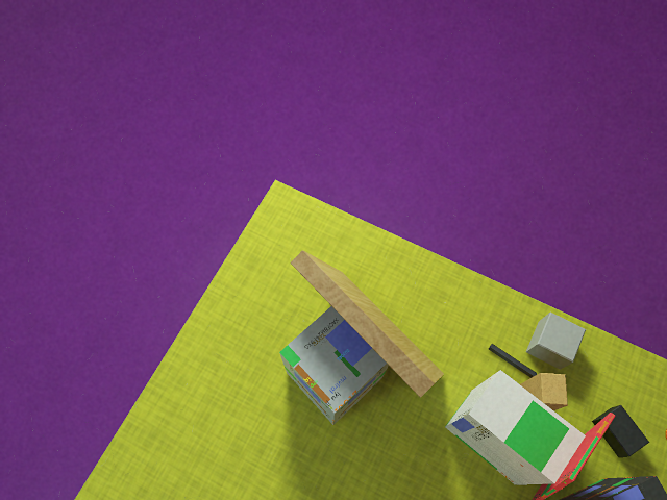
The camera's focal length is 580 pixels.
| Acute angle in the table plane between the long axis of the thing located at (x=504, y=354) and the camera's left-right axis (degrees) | 36 |
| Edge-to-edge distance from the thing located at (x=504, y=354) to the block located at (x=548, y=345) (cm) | 1.4 |
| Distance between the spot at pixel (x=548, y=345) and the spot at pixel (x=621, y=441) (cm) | 11.2 |
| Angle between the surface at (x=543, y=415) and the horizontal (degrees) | 0 |
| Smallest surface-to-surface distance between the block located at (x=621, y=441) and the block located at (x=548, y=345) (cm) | 5.8 |
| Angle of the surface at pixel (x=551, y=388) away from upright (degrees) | 90 |
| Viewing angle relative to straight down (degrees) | 23 |
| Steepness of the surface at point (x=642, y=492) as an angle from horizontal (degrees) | 0 |
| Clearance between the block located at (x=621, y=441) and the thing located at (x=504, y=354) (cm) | 6.9 |
